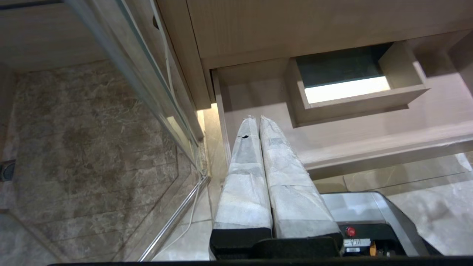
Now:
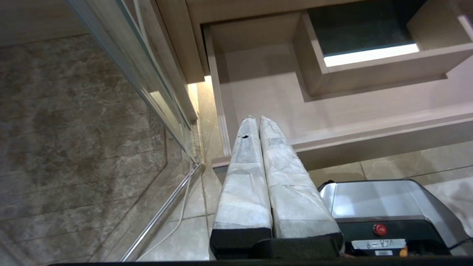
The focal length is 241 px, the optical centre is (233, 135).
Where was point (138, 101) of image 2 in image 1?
[152, 120]
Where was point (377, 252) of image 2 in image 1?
[348, 249]
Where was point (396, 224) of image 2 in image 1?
[363, 227]
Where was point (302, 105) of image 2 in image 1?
[291, 130]
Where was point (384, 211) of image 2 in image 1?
[353, 217]
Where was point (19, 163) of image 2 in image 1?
[52, 175]
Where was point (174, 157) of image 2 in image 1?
[184, 170]
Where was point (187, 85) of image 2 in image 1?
[196, 111]
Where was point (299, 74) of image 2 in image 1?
[288, 104]
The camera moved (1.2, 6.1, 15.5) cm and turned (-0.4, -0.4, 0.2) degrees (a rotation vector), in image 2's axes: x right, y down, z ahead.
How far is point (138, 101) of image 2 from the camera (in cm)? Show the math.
In image 1: (152, 120)
Lens distortion: small
Without the rotation = (152, 120) rotated by (0.4, 0.4, -0.2) degrees = (154, 119)
Disparity in y = 119 - 101 = 18 px
Pixels from centre = 119 - 135 = -16 px
Depth = (focal length × move down - pixels from centre × move ahead) / disparity = (241 × 6.1 - (-16) × 15.5) / 18 = (1470.1 - (-248)) / 18 = 1718.1 / 18 = 95.4 cm
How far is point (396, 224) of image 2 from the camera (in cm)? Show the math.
In image 1: (363, 227)
Lens distortion: small
Without the rotation = (363, 227) rotated by (0.4, 0.4, -0.2) degrees = (365, 225)
Disparity in x = 365 - 396 = -31 px
Pixels from centre = 365 - 233 = 132 px
Depth = (focal length × move right - pixels from centre × move ahead) / disparity = (241 × 1.2 - 132 × 15.5) / (-31) = (289.2 - 2046) / (-31) = -1756.8 / (-31) = 56.7 cm
